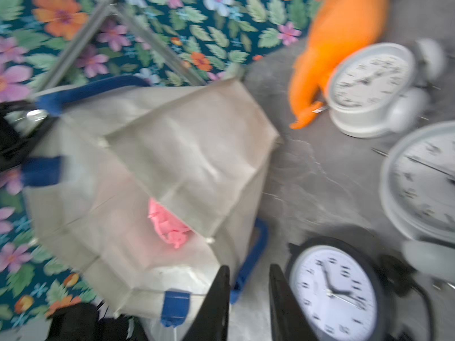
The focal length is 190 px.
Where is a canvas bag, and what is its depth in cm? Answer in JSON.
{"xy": [181, 146], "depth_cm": 21.4}
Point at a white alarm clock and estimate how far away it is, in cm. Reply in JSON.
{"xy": [378, 101], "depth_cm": 22.0}
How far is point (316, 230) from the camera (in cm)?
26.2
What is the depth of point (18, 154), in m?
0.222
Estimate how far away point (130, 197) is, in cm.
35.3
